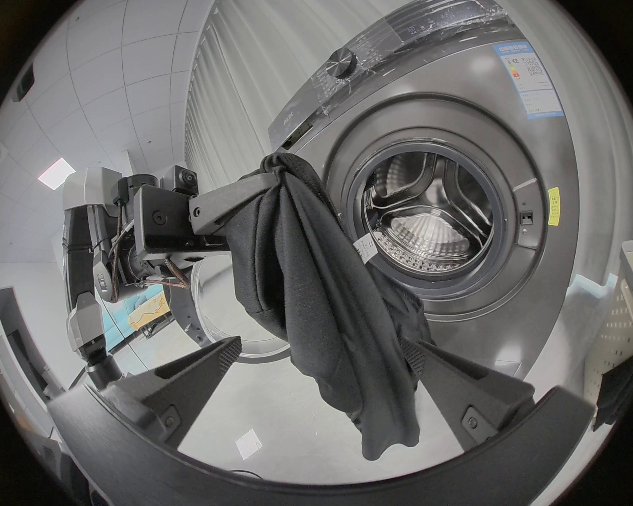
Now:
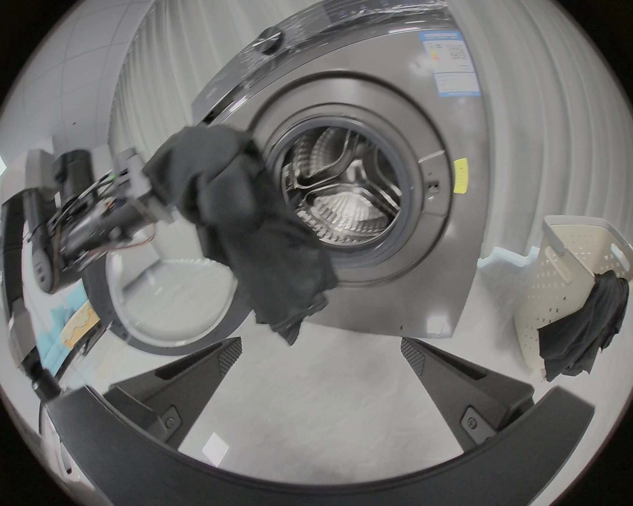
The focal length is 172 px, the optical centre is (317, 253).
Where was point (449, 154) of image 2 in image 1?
[542, 182]
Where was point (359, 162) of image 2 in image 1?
[439, 182]
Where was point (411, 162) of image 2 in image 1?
[505, 191]
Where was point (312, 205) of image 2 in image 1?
[388, 225]
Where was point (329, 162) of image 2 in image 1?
[406, 182]
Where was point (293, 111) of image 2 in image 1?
[377, 136]
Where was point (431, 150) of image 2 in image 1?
[524, 177]
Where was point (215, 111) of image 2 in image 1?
[293, 137]
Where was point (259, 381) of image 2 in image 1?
[318, 398]
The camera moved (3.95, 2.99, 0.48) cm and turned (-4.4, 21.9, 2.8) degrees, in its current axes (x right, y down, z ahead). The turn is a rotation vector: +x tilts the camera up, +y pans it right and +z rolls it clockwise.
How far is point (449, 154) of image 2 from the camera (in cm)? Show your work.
Same point in image 1: (542, 182)
Lens distortion: too large to triangulate
Estimated depth ~ 20.2 cm
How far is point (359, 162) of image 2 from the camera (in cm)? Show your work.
Same point in image 1: (439, 182)
Lens distortion: too large to triangulate
Estimated depth ~ 52.6 cm
